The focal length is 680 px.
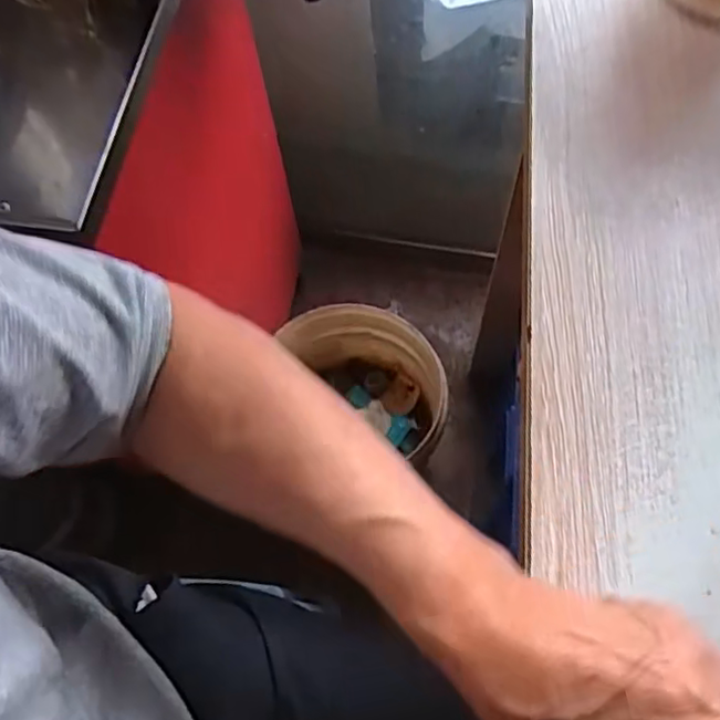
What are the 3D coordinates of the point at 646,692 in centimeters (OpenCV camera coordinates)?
(10.2, 11.8, 22.0)

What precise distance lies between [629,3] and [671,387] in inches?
11.98

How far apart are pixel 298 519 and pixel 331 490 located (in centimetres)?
2.3

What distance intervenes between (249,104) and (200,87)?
0.052 meters

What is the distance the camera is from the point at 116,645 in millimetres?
395

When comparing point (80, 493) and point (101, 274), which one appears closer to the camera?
point (101, 274)

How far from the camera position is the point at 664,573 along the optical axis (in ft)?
1.026

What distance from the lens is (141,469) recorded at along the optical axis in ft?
3.212

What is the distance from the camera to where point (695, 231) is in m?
0.399

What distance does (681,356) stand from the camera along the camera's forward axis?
36.5 centimetres

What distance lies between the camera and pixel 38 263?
12.05 inches

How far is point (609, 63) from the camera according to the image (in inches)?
18.27

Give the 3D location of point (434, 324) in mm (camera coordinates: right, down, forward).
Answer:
(145, -62, 1238)

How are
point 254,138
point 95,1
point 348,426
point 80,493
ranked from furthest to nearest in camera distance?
point 80,493, point 254,138, point 95,1, point 348,426

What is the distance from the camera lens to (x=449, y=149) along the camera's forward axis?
3.925 ft

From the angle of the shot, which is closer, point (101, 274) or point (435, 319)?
point (101, 274)

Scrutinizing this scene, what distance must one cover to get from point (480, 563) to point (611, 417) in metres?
0.124

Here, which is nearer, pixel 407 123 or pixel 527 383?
pixel 527 383

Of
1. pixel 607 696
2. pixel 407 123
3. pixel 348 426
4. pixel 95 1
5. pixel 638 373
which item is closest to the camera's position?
pixel 607 696

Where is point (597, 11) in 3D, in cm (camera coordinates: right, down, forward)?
(17.3, -24.8, 47.9)

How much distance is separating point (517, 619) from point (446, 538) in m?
0.047

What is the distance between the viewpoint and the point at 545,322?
0.380 metres

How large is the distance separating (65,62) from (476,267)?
0.807m
